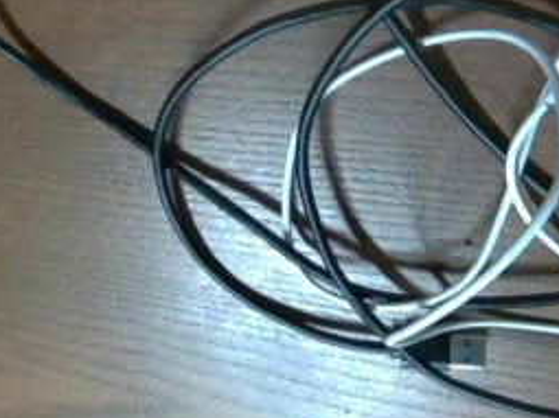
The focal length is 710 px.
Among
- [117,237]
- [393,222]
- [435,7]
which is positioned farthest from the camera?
[117,237]

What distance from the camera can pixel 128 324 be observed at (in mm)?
306

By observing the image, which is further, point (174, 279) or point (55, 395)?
point (55, 395)

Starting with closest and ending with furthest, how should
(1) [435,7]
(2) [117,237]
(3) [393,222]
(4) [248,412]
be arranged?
(1) [435,7] → (3) [393,222] → (2) [117,237] → (4) [248,412]

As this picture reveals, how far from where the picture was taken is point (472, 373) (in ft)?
0.928

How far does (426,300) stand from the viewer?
0.270m

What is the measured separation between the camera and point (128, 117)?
267 mm

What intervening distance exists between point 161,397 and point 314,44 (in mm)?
172

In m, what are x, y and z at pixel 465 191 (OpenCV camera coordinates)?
(0.063, -0.005, 0.255)

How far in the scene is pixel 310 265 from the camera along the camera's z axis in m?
0.272

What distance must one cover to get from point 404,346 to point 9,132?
177 mm

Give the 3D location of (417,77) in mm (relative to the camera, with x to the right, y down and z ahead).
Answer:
(44, -42, 244)

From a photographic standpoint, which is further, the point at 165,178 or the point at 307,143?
the point at 165,178

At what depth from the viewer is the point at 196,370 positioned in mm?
308

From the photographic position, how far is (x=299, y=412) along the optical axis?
12.07 inches

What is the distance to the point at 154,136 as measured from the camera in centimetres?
26.0

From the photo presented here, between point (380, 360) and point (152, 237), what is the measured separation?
0.342 ft

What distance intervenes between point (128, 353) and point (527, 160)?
0.594 feet

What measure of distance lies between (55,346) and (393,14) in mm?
205

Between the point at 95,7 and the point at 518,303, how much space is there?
18.3 cm

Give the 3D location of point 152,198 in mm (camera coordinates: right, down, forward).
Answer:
(-51, -4, 279)

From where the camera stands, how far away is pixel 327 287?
0.279 m

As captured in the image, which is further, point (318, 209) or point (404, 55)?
point (318, 209)
